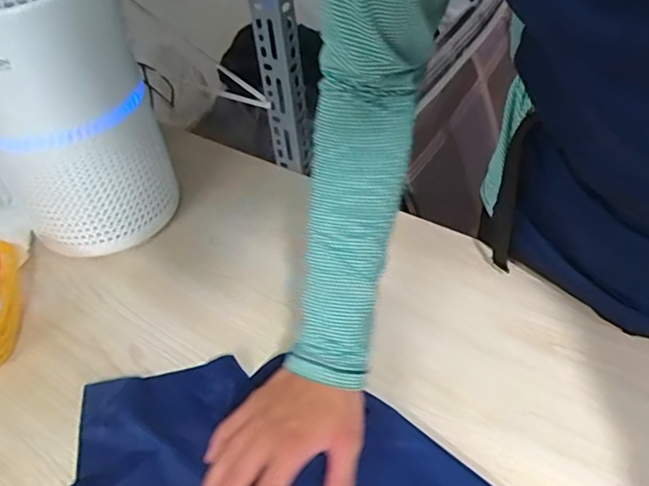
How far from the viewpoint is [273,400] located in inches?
17.81

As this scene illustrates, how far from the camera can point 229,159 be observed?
803 millimetres

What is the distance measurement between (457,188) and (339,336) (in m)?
0.559

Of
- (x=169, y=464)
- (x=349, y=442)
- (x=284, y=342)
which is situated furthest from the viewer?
(x=284, y=342)

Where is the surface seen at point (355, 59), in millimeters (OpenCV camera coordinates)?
(23, -134, 404)

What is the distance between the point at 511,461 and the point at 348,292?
205mm

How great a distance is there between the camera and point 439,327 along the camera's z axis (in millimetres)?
579

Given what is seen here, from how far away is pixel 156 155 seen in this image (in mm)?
686

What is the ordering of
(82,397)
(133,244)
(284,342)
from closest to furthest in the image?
(82,397) < (284,342) < (133,244)

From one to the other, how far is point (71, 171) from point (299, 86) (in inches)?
11.78

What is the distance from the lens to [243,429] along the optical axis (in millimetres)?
451

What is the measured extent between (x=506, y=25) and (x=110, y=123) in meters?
0.785

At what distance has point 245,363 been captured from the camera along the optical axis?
0.596 metres

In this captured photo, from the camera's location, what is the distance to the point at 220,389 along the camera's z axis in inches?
20.88

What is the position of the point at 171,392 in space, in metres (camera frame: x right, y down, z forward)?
(-0.152, 0.148, 0.540)

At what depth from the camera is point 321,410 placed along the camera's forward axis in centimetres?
44.1

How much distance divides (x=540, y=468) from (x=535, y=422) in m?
0.046

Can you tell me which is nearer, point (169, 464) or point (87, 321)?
point (169, 464)

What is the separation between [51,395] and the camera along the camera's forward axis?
566mm

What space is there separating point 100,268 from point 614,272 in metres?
0.571

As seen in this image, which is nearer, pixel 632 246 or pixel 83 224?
pixel 632 246

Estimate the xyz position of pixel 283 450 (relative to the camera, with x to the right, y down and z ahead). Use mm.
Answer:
(-32, 163, 427)
